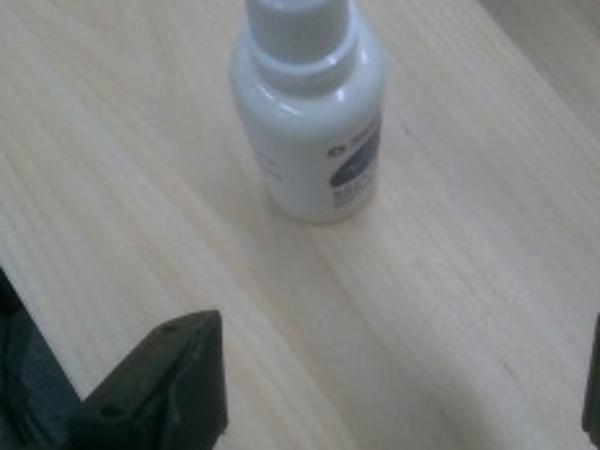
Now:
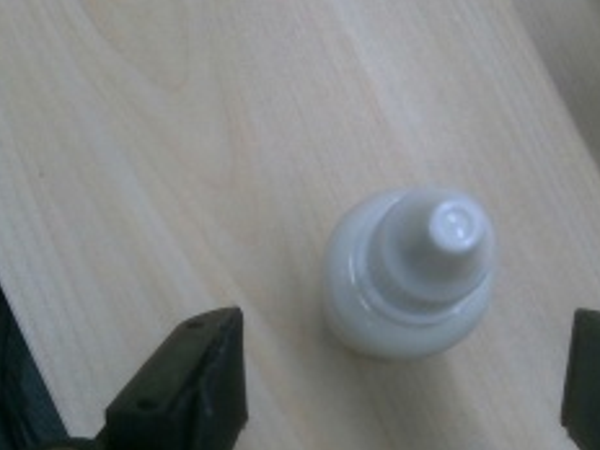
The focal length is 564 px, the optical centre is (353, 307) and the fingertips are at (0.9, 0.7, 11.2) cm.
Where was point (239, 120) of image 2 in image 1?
[170, 43]
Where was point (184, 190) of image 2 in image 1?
[129, 109]
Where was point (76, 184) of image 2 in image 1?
[32, 121]
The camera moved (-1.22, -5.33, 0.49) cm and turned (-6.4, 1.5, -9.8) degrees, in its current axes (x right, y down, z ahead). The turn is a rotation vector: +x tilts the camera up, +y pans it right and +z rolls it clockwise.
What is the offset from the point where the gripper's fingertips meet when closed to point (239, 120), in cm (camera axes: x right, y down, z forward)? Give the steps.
Same point in image 1: (170, 43)
Lens distortion: small
Without the rotation = (170, 43) rotated by (6.4, -1.5, 9.8) degrees = (198, -72)
Shift in y = -72 - 120 = -192 px
Pixels from centre = -72 - 307 = -379 px
Depth = (focal length · move down - pixels from centre · move ahead) / shift = (564 · (-5.33) - (-379) · 0.49) / (-192) = (-3006.12 - (-185.71)) / (-192) = -2820.41 / (-192) = 14.7 cm
Right of the camera = (x - centre x) · depth / focal length = (239 - 353) · 14.7 / 564 = -3.0 cm
Down from the camera = (y - centre y) · depth / focal length = (120 - 307) · 14.7 / 564 = -4.9 cm
From the fingertips = (right, down, depth) - fingertips = (-3.0, -4.9, 14.7) - (0.9, 0.7, 11.2) = (-3.9, -5.6, 3.5) cm
Between the fingers? no
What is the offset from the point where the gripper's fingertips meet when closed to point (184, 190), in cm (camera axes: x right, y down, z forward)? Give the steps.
Same point in image 1: (129, 109)
Lens distortion: small
Without the rotation = (129, 109) rotated by (6.4, -1.5, 9.8) degrees = (145, -7)
Shift in y = -7 - 190 = -197 px
Pixels from centre = -7 - 307 = -314 px
Depth = (focal length · move down - pixels from centre · move ahead) / shift = (564 · (-5.33) - (-314) · 0.49) / (-197) = (-3006.12 - (-153.86)) / (-197) = -2852.26 / (-197) = 14.5 cm
Right of the camera = (x - centre x) · depth / focal length = (184 - 353) · 14.5 / 564 = -4.3 cm
Down from the camera = (y - centre y) · depth / focal length = (190 - 307) · 14.5 / 564 = -3.0 cm
From the fingertips = (right, down, depth) - fingertips = (-4.3, -3.0, 14.5) - (0.9, 0.7, 11.2) = (-5.2, -3.7, 3.3) cm
Between the fingers? no
